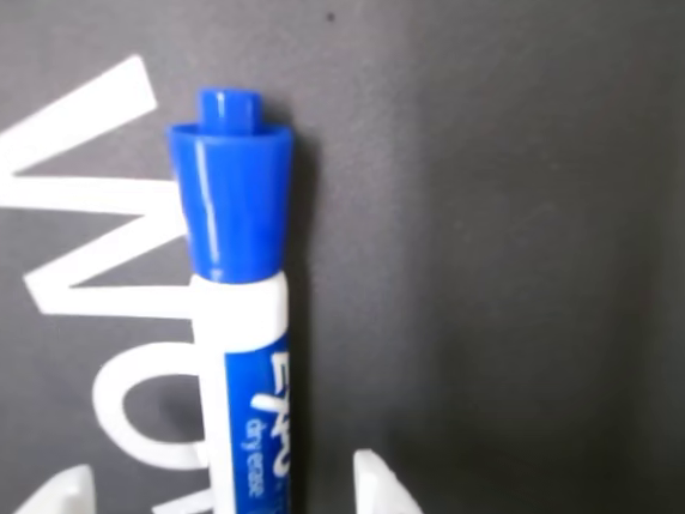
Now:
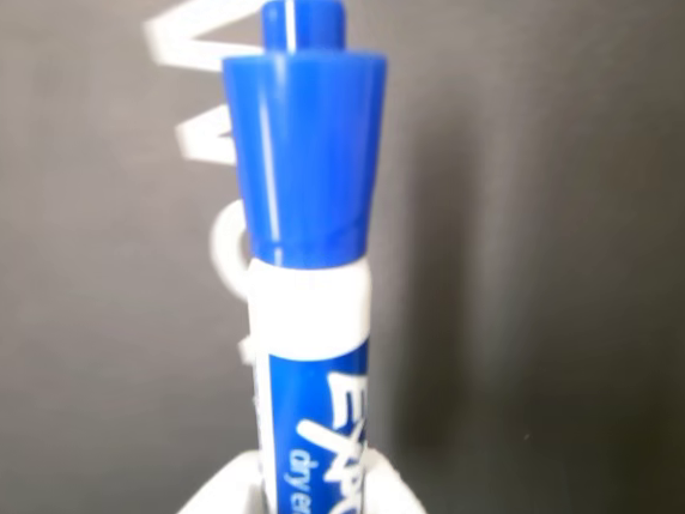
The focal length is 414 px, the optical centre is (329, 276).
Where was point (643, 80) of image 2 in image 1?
[593, 184]
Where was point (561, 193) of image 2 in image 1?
[510, 311]
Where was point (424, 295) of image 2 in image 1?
[369, 428]
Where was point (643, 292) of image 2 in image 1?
[612, 400]
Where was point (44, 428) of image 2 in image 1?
out of view
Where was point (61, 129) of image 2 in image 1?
out of view
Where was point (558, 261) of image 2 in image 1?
[516, 379]
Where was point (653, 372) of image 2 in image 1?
[629, 473]
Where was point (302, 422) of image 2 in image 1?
moved
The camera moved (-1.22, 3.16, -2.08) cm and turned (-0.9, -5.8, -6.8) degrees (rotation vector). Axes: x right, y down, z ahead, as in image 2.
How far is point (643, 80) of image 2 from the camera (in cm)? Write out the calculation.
Same point in image 1: (593, 184)
Lens distortion: small
Corrected for the turn = (593, 184) rotated by (0.9, 5.8, 6.8) degrees = (668, 207)
Shift in y = 207 − 80 = 127 px
Pixels from centre = 207 − 276 = -69 px
Depth = (focal length × move down − pixels from centre × move ahead) ÷ shift = (414 × 3.16 − (-69) × (-2.08)) ÷ 127 = (1308.24 − 143.52) ÷ 127 = 1164.72 ÷ 127 = 9.2 cm
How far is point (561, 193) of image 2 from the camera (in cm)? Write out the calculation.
Same point in image 1: (510, 311)
Lens distortion: small
Corrected for the turn = (510, 311) rotated by (0.9, 5.8, 6.8) degrees = (557, 331)
Shift in y = 331 − 193 = 138 px
Pixels from centre = 331 − 276 = 55 px
Depth = (focal length × move down − pixels from centre × move ahead) ÷ shift = (414 × 3.16 − 55 × (-2.08)) ÷ 138 = (1308.24 − (-114.4)) ÷ 138 = 1422.64 ÷ 138 = 10.3 cm
